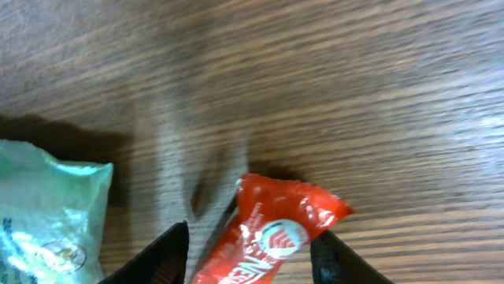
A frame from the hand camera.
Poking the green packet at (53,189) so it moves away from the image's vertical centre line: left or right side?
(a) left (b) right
(b) right
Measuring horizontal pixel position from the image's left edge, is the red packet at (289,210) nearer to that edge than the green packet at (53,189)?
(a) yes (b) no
(b) no
